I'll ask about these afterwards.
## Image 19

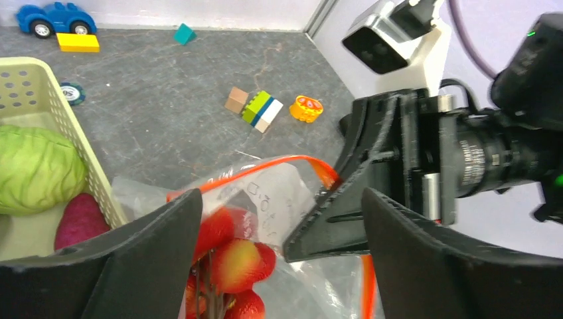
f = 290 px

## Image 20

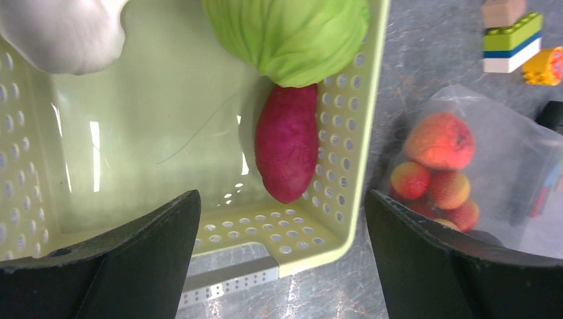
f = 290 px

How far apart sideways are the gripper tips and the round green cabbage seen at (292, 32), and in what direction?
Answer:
Right 0.5 centimeters.
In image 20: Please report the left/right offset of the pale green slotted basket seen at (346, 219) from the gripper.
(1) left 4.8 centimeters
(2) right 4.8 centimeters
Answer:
2
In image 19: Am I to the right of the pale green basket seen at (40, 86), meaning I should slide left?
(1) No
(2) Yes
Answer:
2
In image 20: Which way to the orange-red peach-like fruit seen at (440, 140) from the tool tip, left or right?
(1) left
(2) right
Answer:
2
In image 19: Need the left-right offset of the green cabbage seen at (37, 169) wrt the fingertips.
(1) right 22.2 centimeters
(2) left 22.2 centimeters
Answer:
2
